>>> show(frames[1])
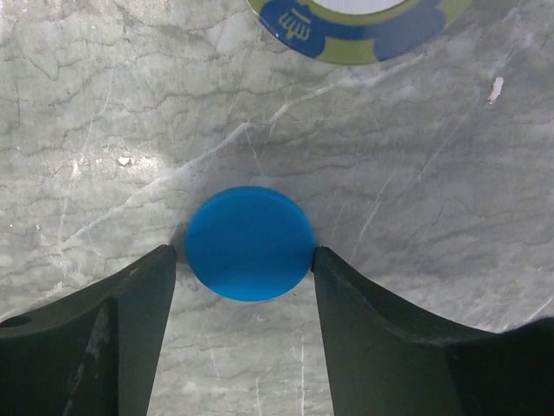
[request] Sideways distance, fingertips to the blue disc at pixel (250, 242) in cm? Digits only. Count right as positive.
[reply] +0.3
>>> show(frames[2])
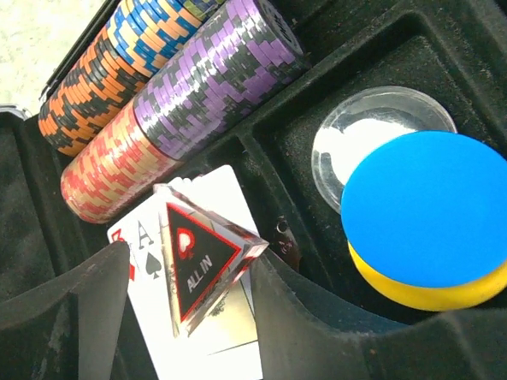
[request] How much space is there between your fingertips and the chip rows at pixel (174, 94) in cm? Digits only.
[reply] 6.2
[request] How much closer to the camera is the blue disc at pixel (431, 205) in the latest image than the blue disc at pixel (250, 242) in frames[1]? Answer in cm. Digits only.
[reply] 2.9
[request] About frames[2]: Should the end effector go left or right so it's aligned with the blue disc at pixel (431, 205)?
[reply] right
